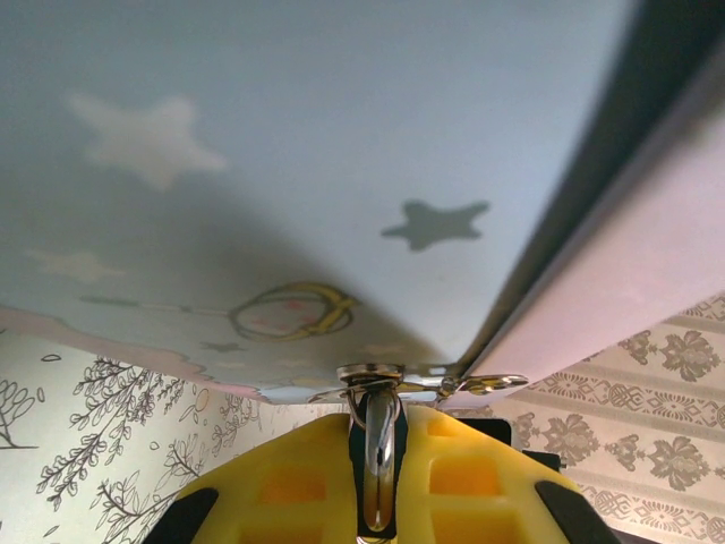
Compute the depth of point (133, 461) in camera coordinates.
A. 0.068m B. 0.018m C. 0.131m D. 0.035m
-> C.
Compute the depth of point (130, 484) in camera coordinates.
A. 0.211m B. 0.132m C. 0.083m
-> B.
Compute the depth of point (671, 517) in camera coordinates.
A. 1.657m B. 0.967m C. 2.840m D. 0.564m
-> D.
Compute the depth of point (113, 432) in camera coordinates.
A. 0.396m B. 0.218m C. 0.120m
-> C.
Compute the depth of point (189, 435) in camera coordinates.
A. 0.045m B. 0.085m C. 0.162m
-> C.
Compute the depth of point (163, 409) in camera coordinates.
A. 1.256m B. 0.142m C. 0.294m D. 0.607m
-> B.
